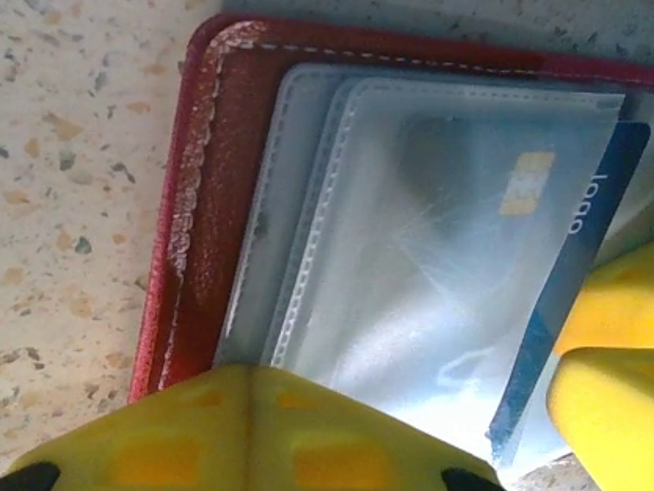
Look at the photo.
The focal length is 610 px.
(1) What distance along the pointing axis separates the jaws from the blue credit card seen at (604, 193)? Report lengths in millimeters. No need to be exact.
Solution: about 28 millimetres
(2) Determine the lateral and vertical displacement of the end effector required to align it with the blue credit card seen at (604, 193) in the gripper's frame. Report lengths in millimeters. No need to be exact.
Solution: right 63 millimetres / up 21 millimetres
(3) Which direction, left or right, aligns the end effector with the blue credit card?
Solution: right
